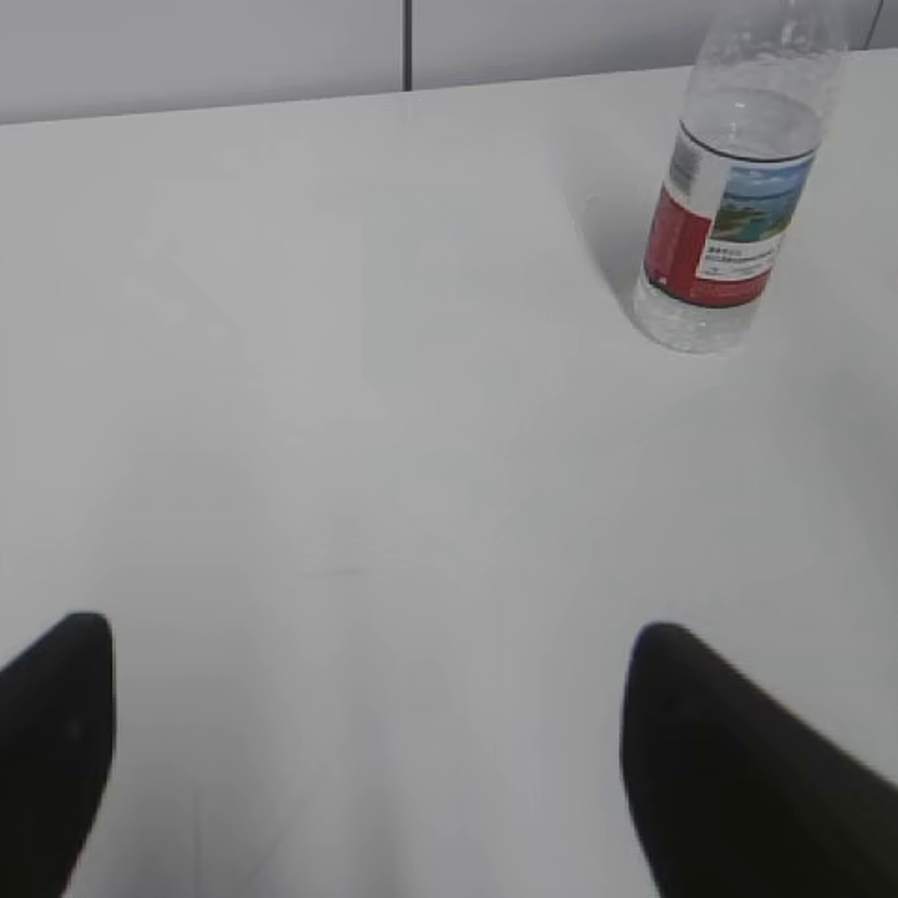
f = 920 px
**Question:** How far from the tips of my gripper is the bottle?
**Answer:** 36.7 centimetres

